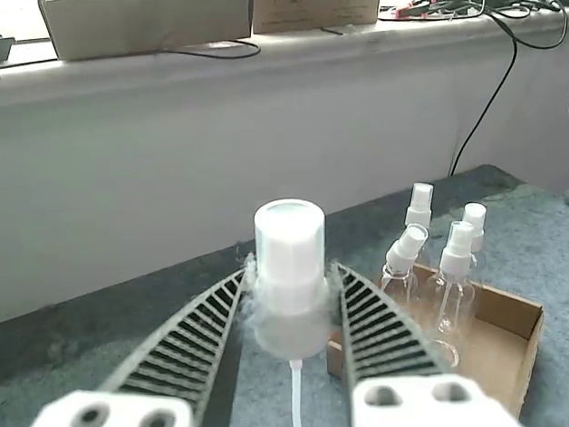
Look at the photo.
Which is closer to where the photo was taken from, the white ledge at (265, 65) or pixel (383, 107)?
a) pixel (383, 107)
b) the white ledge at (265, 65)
b
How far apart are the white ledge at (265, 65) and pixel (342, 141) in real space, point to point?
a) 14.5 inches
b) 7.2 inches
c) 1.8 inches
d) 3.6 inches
b
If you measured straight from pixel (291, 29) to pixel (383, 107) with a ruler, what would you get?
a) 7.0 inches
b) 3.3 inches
a
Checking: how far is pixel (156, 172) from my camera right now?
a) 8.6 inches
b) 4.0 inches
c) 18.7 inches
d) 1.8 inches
c
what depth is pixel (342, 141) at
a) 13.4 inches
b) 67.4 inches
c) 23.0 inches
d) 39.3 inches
c
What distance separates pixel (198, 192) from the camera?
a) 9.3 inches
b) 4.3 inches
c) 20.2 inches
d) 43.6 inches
c
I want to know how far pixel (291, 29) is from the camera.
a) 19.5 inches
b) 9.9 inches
a
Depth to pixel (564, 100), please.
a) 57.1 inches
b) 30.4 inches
b
